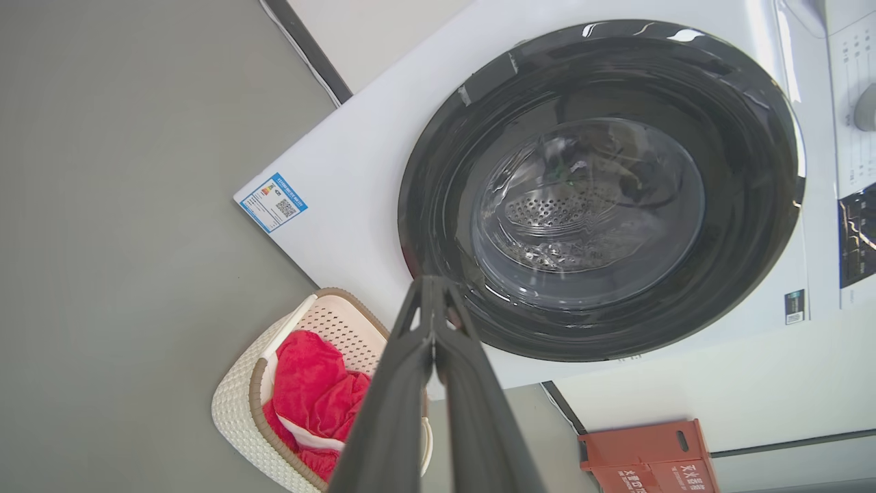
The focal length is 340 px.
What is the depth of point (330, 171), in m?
0.505
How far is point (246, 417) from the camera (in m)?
0.359
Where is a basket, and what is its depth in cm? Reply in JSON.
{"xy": [332, 313], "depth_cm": 55.6}
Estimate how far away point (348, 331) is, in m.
0.575
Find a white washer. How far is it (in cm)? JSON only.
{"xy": [332, 179], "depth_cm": 51.2}
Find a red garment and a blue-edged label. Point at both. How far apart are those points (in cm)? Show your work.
Red garment: pixel (317, 398), depth ≈ 50.9 cm
Blue-edged label: pixel (272, 204), depth ≈ 56.5 cm
Difference in the image plane ≈ 31.7 cm
Depth difference = 56.5 - 50.9 = 5.6 cm
Straight-line distance = √(difference in the image plane² + depth difference²) = √(31.7² + 5.6²) = 32.2 cm
